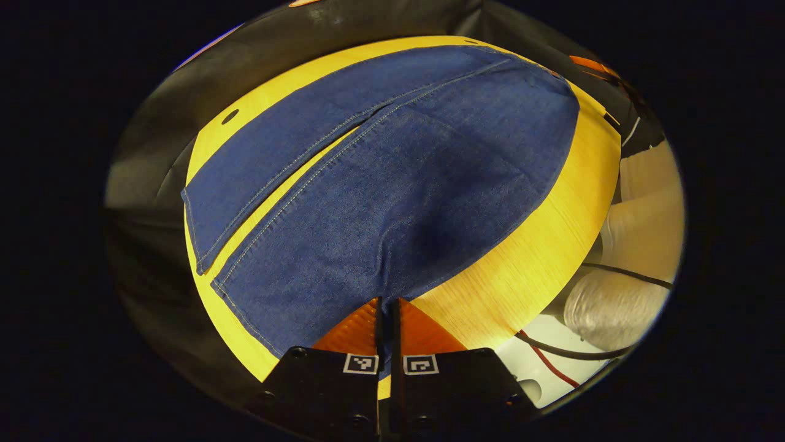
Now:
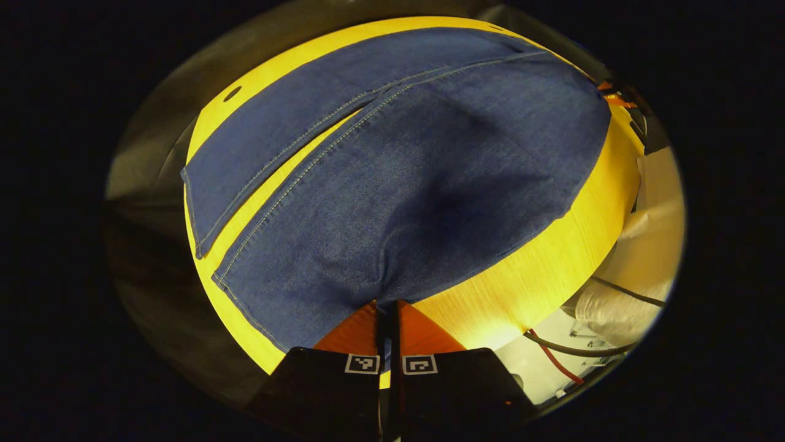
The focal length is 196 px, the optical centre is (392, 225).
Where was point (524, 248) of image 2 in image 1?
[509, 235]
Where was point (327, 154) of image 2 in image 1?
[328, 167]
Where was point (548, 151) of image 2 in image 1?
[518, 149]
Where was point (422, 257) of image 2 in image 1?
[412, 250]
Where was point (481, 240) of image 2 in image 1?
[465, 230]
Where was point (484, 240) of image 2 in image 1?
[468, 230]
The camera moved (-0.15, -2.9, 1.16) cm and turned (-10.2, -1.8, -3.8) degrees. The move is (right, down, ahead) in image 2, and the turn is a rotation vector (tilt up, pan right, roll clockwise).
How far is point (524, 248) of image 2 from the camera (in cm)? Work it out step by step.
Match in image 1: (509, 235)
Lens distortion: too large to triangulate
Estimated depth ~ 12.3 cm
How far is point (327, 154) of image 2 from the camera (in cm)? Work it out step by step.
Match in image 1: (328, 167)
Lens distortion: too large to triangulate
Estimated depth ~ 14.9 cm
